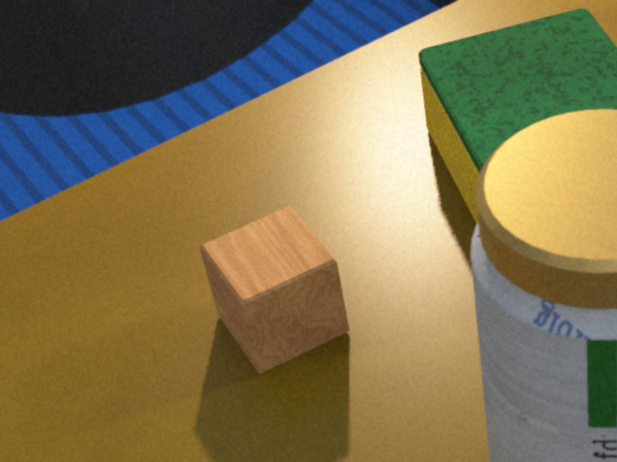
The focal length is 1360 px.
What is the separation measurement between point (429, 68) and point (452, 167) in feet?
0.129

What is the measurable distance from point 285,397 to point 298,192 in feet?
0.353

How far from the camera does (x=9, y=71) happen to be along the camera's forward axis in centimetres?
24.5

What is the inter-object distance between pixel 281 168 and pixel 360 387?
126mm

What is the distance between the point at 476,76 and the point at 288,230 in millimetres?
102

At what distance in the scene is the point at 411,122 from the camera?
0.563 m

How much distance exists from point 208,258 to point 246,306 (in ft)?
0.091

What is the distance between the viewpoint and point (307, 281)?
0.454 metres

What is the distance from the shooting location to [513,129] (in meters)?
0.487

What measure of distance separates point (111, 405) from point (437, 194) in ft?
0.494

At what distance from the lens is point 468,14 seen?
0.617 metres

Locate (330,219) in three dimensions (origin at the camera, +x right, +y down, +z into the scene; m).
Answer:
(0.008, -0.004, 0.525)

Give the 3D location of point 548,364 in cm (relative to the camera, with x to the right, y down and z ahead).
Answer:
(5.4, 3.0, 30.7)

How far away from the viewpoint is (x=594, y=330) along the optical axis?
296 millimetres

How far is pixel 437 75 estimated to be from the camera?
0.519 m

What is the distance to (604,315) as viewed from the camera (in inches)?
11.66

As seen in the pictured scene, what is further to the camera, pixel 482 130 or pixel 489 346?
pixel 482 130

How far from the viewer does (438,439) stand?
0.436 m

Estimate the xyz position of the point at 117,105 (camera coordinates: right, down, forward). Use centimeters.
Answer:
(-3.4, -2.3, 24.6)
